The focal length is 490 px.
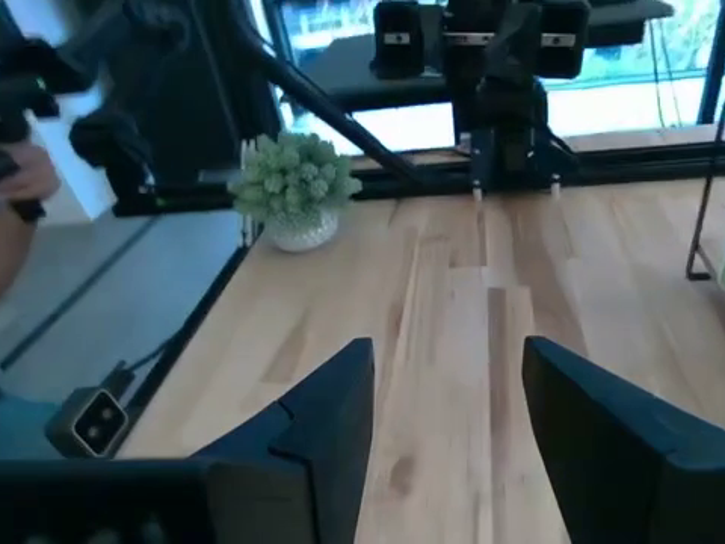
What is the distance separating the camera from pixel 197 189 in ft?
2.690

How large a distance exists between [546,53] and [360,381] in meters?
0.415

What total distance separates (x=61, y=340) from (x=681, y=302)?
2067 mm

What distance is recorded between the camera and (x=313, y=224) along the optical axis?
599 mm

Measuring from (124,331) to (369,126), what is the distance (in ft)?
4.436

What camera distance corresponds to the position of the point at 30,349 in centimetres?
192.2

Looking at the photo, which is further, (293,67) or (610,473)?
(293,67)

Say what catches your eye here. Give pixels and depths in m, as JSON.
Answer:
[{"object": "green plant ball", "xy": [292, 177], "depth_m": 0.571}]

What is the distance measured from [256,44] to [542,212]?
1.409 feet

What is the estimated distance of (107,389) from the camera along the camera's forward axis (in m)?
0.442

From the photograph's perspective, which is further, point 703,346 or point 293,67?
point 293,67

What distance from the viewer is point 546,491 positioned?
1.080 ft

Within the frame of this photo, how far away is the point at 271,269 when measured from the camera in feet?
2.070

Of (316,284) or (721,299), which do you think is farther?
(316,284)

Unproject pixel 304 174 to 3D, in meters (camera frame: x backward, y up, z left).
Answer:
(-0.569, 0.111, 0.064)

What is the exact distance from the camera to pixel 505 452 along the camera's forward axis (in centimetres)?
36.0

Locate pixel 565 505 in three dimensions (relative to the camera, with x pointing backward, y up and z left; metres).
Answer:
(-0.082, -0.041, -0.035)

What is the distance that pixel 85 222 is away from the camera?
2.869 m
